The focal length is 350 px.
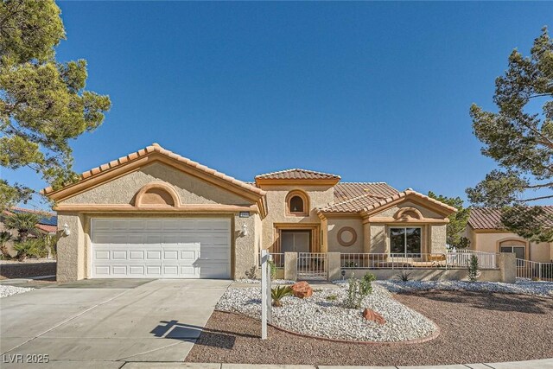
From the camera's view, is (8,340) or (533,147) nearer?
(8,340)

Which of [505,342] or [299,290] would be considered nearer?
[505,342]

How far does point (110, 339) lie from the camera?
291 inches

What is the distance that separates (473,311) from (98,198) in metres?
14.0

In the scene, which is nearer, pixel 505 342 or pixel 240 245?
pixel 505 342

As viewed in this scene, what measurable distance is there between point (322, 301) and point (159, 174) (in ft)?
27.8

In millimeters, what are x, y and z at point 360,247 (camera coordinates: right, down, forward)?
(4934, 3694, 20766)

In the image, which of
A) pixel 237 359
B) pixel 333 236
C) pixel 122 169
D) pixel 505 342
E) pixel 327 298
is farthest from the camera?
pixel 333 236

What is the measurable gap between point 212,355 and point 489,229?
27329mm

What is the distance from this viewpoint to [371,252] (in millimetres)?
19203

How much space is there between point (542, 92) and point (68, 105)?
18.0 metres

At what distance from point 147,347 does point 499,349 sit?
721 cm

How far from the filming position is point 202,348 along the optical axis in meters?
6.93

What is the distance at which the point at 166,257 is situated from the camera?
14750 millimetres

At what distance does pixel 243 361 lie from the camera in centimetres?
638

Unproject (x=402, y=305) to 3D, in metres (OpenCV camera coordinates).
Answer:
(3.59, 3.45, 10.12)

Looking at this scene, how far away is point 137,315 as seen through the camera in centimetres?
898

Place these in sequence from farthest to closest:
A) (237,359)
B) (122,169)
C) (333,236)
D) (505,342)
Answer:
(333,236)
(122,169)
(505,342)
(237,359)

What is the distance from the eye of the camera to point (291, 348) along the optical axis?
7.03 m

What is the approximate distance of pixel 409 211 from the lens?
1886 cm

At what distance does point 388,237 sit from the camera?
749 inches

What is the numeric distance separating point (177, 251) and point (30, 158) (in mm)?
6298

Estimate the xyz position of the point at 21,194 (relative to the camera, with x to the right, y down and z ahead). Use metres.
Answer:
(-10.67, 0.40, 14.81)
